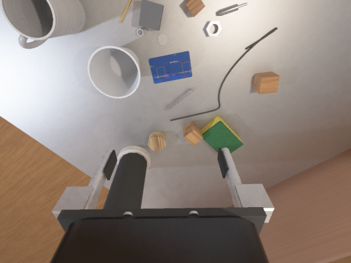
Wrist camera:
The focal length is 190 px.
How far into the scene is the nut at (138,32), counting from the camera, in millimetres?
Approximately 359 millimetres.
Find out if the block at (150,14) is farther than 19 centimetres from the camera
Yes
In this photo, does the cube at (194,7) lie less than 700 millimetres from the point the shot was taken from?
Yes
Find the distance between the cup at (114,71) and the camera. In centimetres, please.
Maybe 39.8 centimetres.
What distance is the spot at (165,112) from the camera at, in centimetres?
I'd estimate 45.7 centimetres.
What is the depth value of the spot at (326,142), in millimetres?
It's roughly 516 millimetres from the lens.
